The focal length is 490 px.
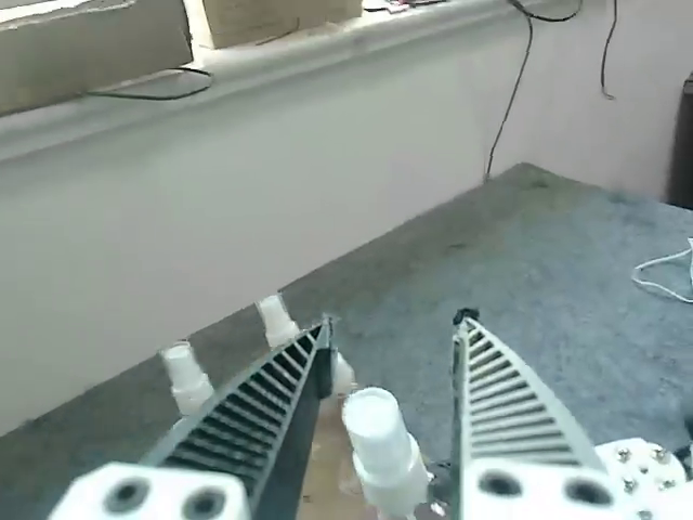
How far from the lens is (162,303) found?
1.684 feet

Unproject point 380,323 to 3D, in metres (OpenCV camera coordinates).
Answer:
(0.037, 0.068, 0.516)

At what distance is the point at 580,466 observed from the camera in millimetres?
79

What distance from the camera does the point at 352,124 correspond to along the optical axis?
570 millimetres

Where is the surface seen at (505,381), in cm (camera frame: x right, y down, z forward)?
(3.3, 2.5, 10.0)

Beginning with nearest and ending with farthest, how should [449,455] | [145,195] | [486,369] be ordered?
[486,369] → [449,455] → [145,195]

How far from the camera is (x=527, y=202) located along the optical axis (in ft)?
2.251

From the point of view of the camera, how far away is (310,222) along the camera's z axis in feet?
1.925

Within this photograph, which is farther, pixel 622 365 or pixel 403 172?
pixel 403 172

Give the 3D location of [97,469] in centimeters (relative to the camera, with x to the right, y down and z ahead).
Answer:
(-20.9, 17.8, 41.4)

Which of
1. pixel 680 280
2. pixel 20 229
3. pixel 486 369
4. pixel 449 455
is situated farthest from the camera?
pixel 680 280

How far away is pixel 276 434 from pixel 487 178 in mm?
716

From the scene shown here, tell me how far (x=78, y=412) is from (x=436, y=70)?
55.2 centimetres

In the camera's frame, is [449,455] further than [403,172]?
No

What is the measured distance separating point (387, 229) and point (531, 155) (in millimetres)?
300

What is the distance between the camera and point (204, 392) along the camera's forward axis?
30.5 centimetres

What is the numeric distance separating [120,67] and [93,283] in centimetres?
20.5

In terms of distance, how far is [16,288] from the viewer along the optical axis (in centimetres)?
42.7

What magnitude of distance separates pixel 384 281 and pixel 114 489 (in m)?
0.511

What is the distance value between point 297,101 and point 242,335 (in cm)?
25.8

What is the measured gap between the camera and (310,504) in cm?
35.9

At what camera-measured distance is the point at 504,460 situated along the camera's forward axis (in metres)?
0.082
